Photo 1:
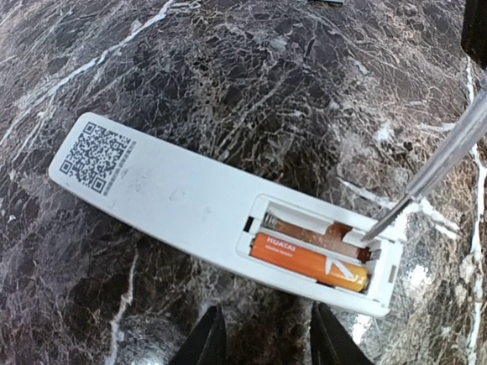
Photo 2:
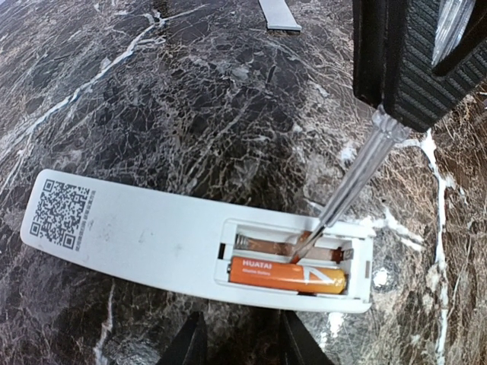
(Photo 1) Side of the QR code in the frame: left.
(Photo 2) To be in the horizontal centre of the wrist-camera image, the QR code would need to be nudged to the right.
